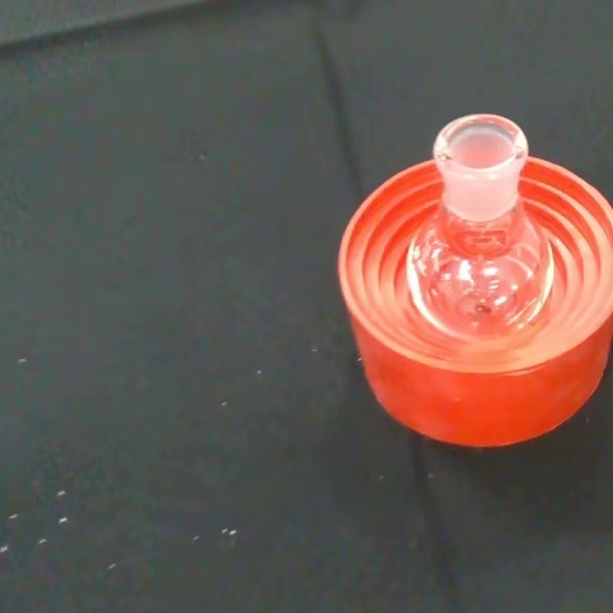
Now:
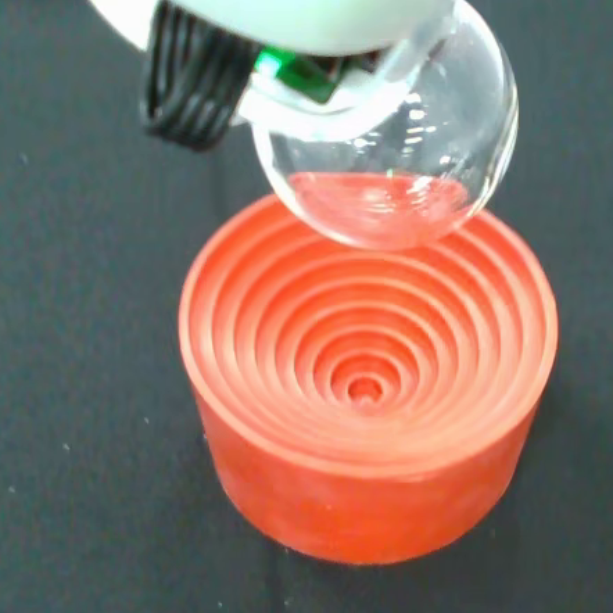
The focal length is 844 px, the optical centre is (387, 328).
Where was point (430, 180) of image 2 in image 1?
moved
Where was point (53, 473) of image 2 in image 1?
[251, 391]
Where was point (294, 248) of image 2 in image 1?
[422, 208]
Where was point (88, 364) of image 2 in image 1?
[266, 311]
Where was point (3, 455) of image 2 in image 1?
[214, 380]
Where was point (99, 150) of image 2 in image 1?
[255, 145]
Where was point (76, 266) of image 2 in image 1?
[249, 239]
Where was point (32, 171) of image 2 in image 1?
[207, 167]
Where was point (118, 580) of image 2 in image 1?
[307, 463]
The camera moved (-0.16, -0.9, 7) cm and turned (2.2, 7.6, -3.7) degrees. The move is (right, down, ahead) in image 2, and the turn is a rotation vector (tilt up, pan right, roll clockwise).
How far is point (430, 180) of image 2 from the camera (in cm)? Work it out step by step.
Match in image 1: it moved, so can't triangulate
Depth ≈ 18.2 cm
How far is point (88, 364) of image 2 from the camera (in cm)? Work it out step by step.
Match in image 1: (266, 311)
Lens distortion: small
Corrected for the turn = (266, 311) rotated by (-2.2, -7.6, 3.7) degrees = (149, 332)
Shift in x = 149 - 88 = 61 px
Pixels from centre = 149 - 387 = -238 px
Depth = (focal length · move right - pixels from centre · move ahead) / shift = (844 · (-0.16) - (-238) · 7) / 61 = (-135.04 - (-1666)) / 61 = 1530.96 / 61 = 25.1 cm
